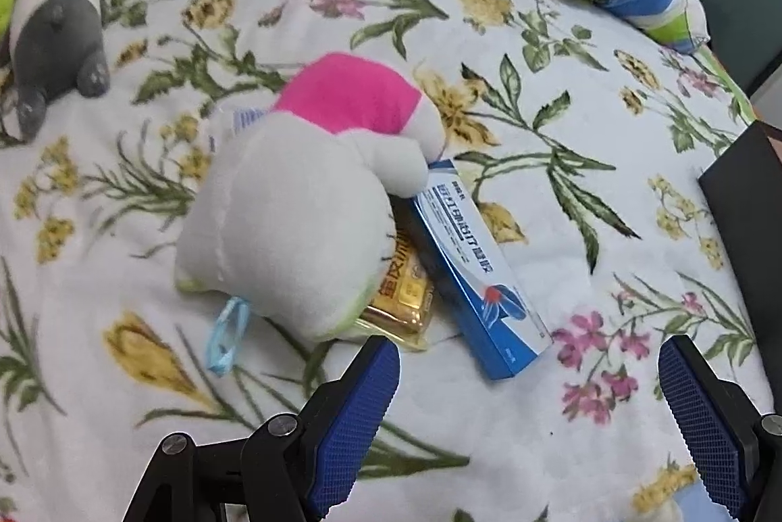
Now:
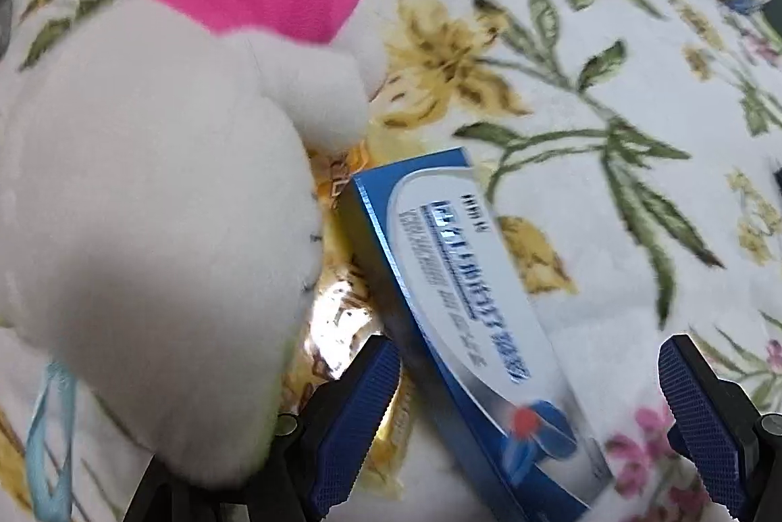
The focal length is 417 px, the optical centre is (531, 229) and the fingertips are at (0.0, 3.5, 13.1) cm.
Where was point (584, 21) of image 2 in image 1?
[540, 79]
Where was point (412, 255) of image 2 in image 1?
[428, 208]
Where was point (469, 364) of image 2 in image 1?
[461, 261]
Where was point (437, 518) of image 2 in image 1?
[447, 366]
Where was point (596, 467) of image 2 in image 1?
[540, 330]
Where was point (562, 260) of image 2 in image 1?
[520, 226]
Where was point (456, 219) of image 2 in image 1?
[449, 193]
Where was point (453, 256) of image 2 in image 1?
[449, 210]
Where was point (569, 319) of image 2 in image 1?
[525, 260]
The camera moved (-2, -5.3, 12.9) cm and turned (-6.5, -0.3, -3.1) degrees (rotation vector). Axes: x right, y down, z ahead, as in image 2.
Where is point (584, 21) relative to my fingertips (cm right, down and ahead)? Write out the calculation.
Match in image 1: (540, 79)
Lens distortion: too large to triangulate
Estimated depth: about 30.4 cm
Right of the camera: about 4.3 cm
Down from the camera: about -16.7 cm
Offset = (right, down, depth) - fingertips = (4.3, -16.7, 30.4) - (0.0, 3.5, 13.1) = (4.3, -20.2, 17.3) cm
Is that point where the fingertips would close? no
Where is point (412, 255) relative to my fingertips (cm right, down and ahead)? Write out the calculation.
Match in image 1: (428, 208)
Lens distortion: small
Without the rotation = (428, 208) rotated by (6.5, 0.3, 3.1) degrees = (432, 155)
Disparity in y = 155 - 255 = -100 px
Pixels from centre = 155 - 229 = -74 px
Depth = (focal length * move down - pixels from centre * move ahead) / disparity = (417 * (-5.3) - (-74) * 12.9) / (-100) = (-2210.1 - (-954.6)) / (-100) = -1255.5 / (-100) = 12.6 cm
Right of the camera = (x - centre x) * depth / focal length = (412 - 531) * 12.6 / 417 = -3.6 cm
Down from the camera = (y - centre y) * depth / focal length = (255 - 229) * 12.6 / 417 = 0.8 cm
Offset = (right, down, depth) - fingertips = (-3.6, 0.8, 12.6) - (0.0, 3.5, 13.1) = (-3.6, -2.7, -0.5) cm
Is that point where the fingertips would close? no
